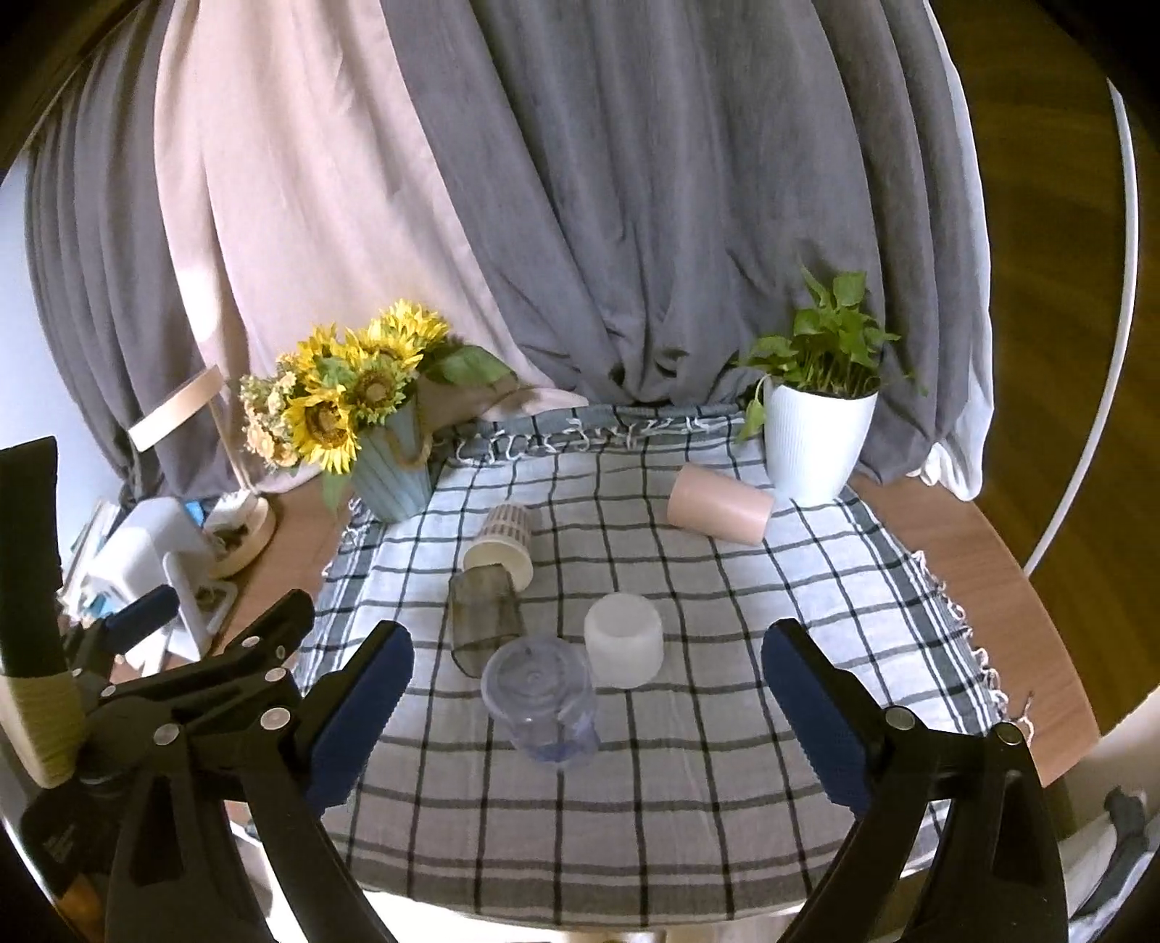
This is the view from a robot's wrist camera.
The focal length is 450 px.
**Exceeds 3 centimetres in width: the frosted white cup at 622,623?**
Yes

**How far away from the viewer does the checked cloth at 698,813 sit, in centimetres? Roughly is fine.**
26 centimetres

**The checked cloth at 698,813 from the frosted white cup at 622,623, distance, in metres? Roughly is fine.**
0.16 metres

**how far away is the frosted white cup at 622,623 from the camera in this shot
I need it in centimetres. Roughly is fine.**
34 centimetres

